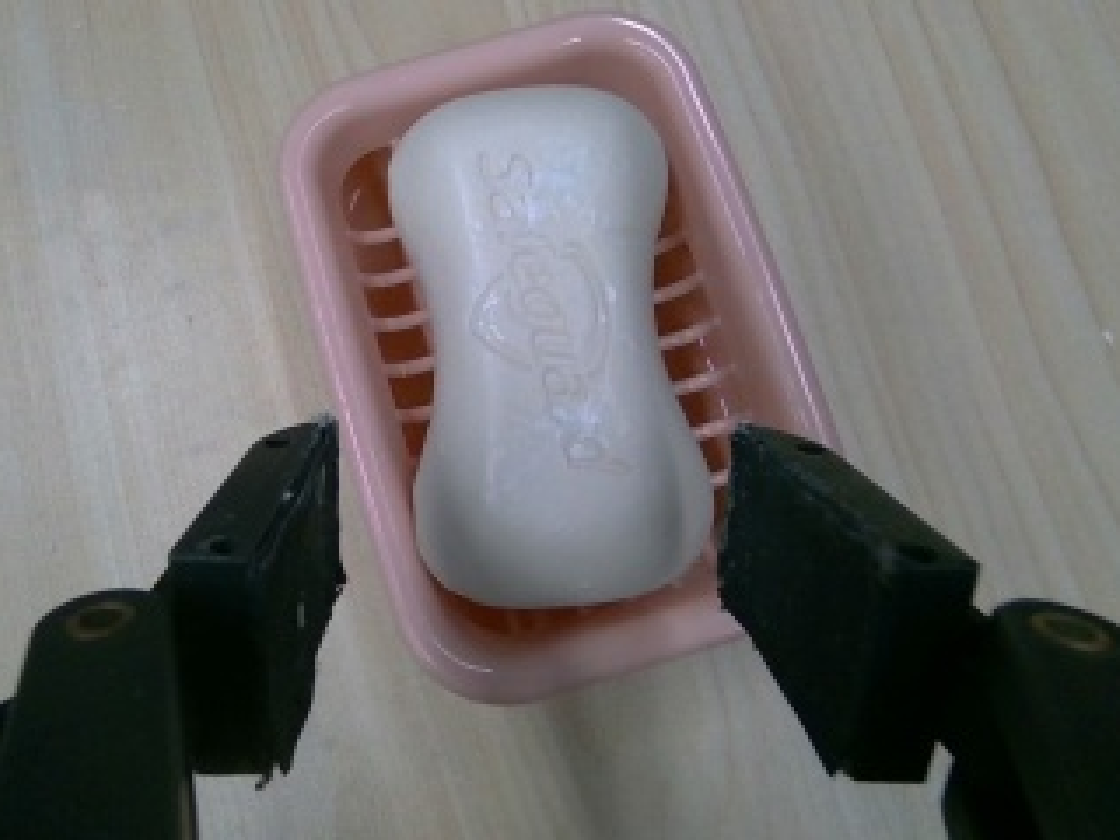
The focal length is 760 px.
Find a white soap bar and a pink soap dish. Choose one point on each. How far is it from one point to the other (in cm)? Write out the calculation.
White soap bar: at (565, 481), depth ≈ 11.9 cm
Pink soap dish: at (505, 656), depth ≈ 13.2 cm
Gap in the image plane ≈ 3.2 cm
Depth gap = 13.2 − 11.9 = 1.3 cm
Straight-line distance = √(gap in the image plane² + depth gap²) = √(3.2² + 1.3²) = 3.5 cm
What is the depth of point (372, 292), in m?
0.151
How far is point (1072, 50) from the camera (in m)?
0.177
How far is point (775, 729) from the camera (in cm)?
15.8
